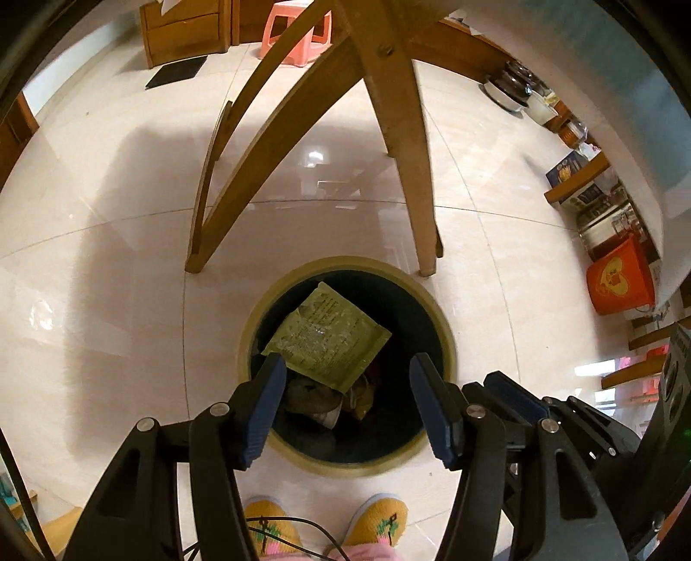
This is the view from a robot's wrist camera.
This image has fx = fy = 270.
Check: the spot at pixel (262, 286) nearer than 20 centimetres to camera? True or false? false
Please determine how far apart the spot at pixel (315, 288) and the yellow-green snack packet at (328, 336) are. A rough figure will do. The spot at pixel (315, 288) and the yellow-green snack packet at (328, 336) are 7 centimetres apart.
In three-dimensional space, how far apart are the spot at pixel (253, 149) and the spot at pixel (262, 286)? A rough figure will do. A straight line from the spot at pixel (253, 149) to the spot at pixel (262, 286) would be 32 centimetres long.
